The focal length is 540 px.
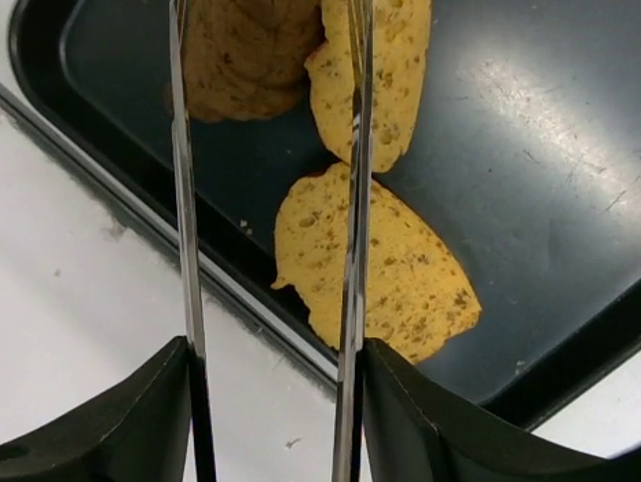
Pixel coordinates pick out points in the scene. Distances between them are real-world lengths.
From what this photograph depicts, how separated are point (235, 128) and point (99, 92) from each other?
0.266 ft

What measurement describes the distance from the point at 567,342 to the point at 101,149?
26.7 cm

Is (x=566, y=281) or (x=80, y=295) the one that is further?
(x=80, y=295)

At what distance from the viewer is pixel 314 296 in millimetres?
282

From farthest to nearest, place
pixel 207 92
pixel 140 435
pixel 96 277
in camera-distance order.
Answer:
pixel 96 277
pixel 207 92
pixel 140 435

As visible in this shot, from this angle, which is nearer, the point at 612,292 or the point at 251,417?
the point at 612,292

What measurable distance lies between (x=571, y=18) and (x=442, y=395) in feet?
0.712

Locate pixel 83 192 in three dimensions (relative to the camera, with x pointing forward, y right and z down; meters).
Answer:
(0.306, -0.137, -0.028)

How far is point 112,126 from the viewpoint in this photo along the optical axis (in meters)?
0.297

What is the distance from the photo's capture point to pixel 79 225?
31.2 centimetres

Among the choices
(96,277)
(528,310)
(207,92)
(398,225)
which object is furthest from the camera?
(96,277)

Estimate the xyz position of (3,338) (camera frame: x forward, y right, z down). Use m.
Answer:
(0.344, -0.212, 0.065)

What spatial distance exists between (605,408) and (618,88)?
6.51 inches

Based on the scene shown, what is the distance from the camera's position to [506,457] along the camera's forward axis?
0.220 ft

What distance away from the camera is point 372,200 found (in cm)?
26.4

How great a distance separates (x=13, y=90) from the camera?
12.02 inches

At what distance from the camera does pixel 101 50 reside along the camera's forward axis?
28.9 centimetres

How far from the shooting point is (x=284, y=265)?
0.280 m

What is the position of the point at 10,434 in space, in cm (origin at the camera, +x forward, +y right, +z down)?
(36.6, -22.3, 13.9)

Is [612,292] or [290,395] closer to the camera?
[612,292]

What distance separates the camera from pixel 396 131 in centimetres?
25.4

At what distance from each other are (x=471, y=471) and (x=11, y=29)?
0.305 metres

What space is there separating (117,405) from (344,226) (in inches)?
7.38
